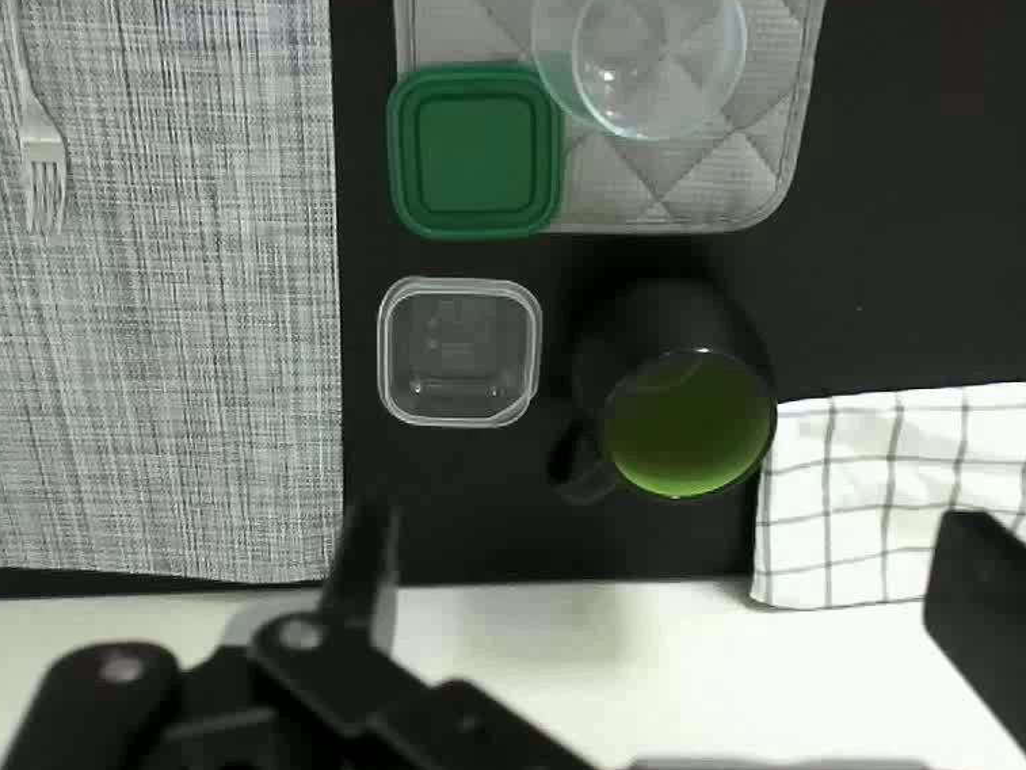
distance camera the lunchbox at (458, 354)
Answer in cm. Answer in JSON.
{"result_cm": 57.2}
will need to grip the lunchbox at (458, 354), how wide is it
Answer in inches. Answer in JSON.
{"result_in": 3.7}
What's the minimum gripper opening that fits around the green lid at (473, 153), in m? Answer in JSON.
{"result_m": 0.090}
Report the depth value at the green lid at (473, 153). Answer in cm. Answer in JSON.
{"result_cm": 51.3}
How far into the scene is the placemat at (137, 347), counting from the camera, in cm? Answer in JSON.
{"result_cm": 58.4}
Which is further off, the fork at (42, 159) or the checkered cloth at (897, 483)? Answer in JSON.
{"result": "checkered cloth"}
